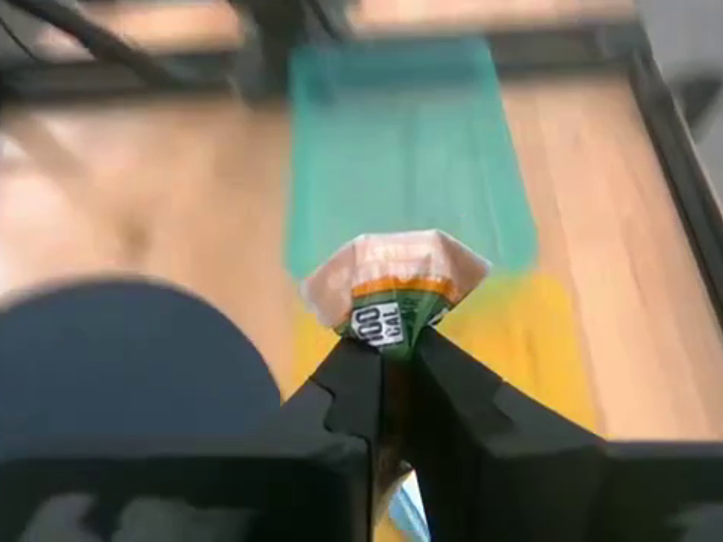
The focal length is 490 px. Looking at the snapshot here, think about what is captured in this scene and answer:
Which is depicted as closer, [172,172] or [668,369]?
[668,369]

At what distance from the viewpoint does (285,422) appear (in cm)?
6.4

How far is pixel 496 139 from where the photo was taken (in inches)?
17.47

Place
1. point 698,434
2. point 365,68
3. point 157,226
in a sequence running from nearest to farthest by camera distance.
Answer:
point 698,434
point 157,226
point 365,68

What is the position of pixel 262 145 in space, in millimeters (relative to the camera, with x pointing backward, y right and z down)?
(-518, -106, -135)

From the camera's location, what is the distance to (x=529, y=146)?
1.612 feet

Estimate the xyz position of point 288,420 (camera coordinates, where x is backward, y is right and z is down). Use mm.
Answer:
(-63, -10, 20)

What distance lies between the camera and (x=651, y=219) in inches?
17.26

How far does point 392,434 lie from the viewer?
3.60 inches

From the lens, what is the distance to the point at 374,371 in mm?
80

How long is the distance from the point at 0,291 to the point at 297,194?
29.9cm

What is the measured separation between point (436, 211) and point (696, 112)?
27.6cm

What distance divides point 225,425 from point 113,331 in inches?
5.37

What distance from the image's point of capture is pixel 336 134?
514 mm

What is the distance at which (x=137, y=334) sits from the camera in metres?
0.409

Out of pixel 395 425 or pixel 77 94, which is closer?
pixel 395 425

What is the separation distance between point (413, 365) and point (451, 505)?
0.025 m

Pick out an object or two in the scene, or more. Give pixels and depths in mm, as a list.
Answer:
- granola bar [389,286]: 93 mm
